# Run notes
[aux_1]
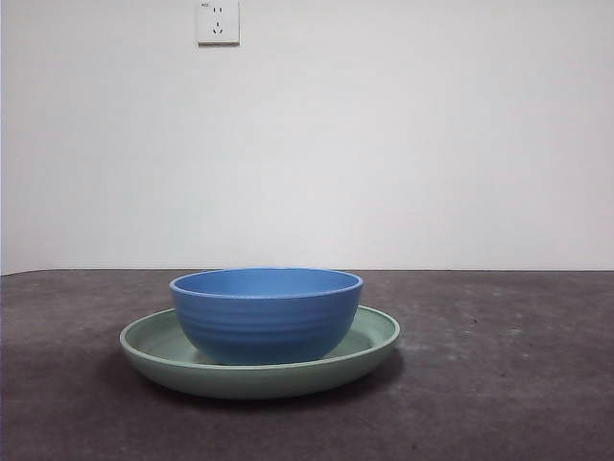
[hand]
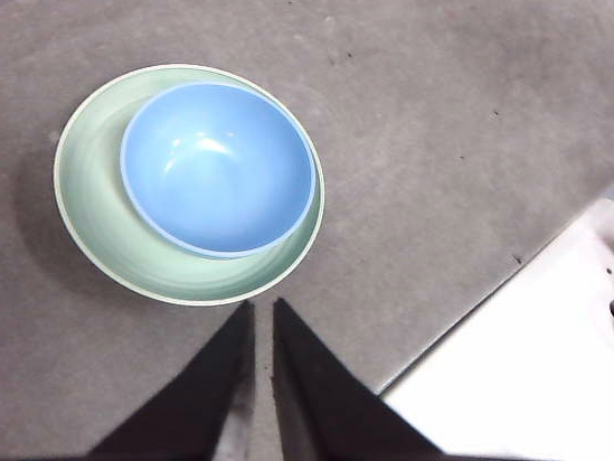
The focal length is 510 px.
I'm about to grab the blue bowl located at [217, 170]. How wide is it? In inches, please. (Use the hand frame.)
5.3
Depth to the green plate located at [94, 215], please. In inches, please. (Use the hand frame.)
13.1
